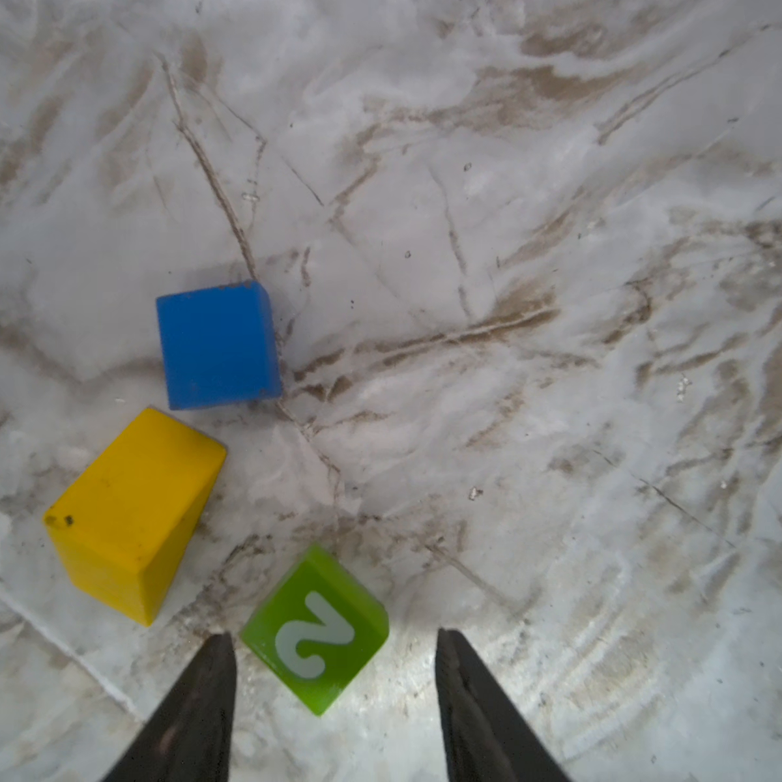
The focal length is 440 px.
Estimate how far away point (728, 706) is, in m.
0.125
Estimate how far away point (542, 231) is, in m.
0.129
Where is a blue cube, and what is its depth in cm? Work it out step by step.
Pixel: (219, 346)
Edges: (162, 353), (274, 337)
Span in pixels = √((274 - 162)² + (353 - 337)²) = 113 px
Physical span ≈ 3.2 cm
Depth = focal length × physical span / span in pixels = 440 × 3.2 / 113 = 12.5 cm
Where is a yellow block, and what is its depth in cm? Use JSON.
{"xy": [123, 519], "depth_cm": 11.5}
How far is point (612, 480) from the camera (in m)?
0.127
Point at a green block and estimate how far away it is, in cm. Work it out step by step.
Pixel: (318, 628)
Edges: (273, 591), (362, 668)
Span in pixels = √((362 - 273)² + (668 - 591)²) = 118 px
Physical span ≈ 3.0 cm
Depth = focal length × physical span / span in pixels = 440 × 3.0 / 118 = 11.2 cm
